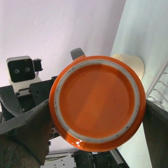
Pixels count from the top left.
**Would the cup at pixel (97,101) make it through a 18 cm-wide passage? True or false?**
true

